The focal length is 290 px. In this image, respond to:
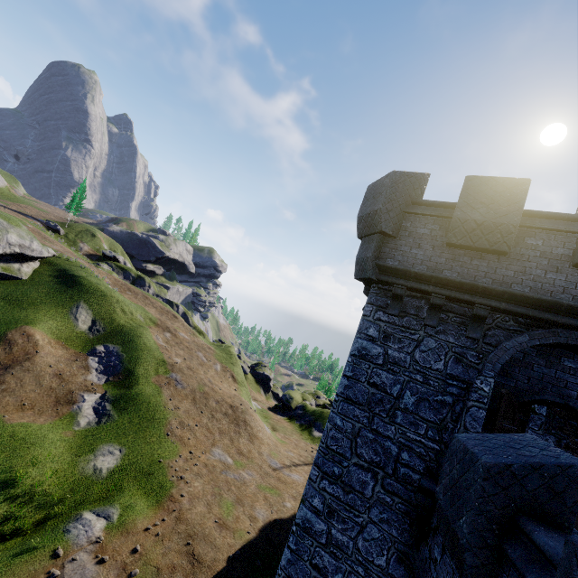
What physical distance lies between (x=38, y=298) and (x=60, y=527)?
2452 centimetres

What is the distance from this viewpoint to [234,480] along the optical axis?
20547 mm

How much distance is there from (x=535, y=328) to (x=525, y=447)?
11.2ft

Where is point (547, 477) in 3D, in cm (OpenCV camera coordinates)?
(366, 266, 409)

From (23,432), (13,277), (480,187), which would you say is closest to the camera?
(480,187)

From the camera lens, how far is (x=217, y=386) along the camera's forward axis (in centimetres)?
3262

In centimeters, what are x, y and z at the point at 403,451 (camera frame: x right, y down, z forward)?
(293, 416, 741)

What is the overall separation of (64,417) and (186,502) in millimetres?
11751

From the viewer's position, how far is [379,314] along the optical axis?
8484 mm

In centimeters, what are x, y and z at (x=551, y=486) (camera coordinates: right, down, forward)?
(369, 278, 407)

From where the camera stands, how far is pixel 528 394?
7508mm

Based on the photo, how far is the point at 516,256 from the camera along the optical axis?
6984mm

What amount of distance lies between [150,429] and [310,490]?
61.9ft

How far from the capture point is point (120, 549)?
43.6 ft

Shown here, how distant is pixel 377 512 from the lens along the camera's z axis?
7320mm

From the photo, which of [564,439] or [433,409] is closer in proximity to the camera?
[433,409]

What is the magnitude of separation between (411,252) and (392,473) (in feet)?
19.1

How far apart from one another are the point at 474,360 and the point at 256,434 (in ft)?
83.4

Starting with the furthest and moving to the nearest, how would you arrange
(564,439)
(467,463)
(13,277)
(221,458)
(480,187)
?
1. (13,277)
2. (221,458)
3. (564,439)
4. (480,187)
5. (467,463)

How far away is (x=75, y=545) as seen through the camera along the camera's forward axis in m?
13.0

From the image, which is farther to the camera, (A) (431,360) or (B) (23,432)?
(B) (23,432)

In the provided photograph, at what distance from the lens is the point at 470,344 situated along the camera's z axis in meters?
7.35

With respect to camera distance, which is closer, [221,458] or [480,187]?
[480,187]
